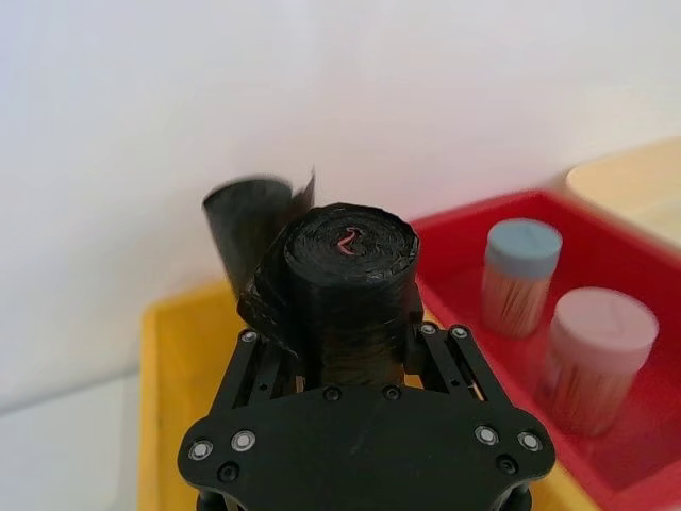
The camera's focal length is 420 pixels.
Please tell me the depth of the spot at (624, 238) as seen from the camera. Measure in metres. Approximately 0.315 metres.
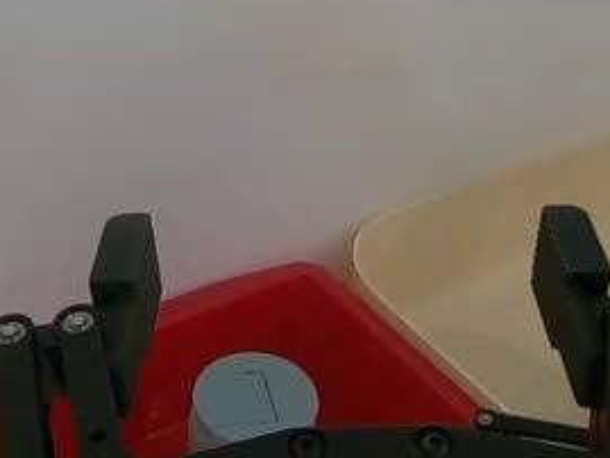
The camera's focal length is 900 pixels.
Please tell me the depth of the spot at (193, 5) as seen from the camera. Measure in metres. Approximately 0.358 metres.
